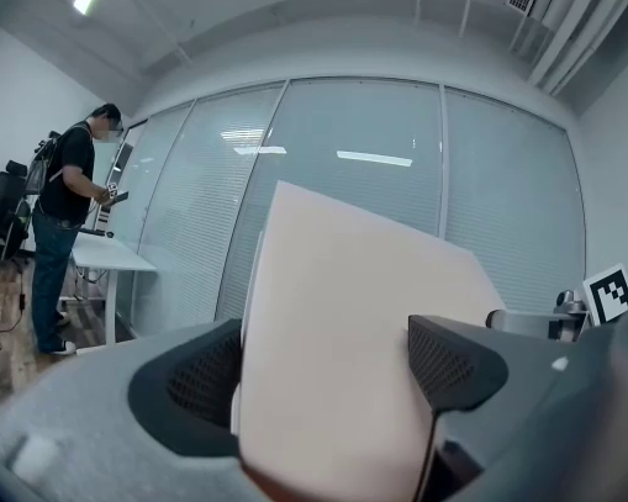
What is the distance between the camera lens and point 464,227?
73.4 centimetres

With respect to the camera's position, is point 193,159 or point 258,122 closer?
point 258,122

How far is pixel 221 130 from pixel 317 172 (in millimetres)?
953

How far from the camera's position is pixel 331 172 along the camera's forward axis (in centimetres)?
93.7

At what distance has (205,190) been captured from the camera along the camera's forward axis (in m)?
1.180

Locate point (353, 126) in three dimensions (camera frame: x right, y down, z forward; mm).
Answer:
(222, -727, 925)

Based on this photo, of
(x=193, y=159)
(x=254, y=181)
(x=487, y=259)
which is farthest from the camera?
(x=193, y=159)

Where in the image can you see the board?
[344, 374]

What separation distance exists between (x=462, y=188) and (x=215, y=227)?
4.722 feet

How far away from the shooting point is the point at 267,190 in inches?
40.65

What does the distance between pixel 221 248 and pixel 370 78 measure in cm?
149.9

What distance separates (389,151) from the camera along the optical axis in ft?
2.815

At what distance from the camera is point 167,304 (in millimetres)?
1205

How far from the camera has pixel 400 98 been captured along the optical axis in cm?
86.0

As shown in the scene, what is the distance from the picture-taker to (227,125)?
120.8 cm

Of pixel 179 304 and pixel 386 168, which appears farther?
pixel 179 304

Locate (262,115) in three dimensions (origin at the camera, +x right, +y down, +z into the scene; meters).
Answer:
(-0.395, -0.963, 1.120)

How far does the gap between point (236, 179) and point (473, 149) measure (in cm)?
144.7
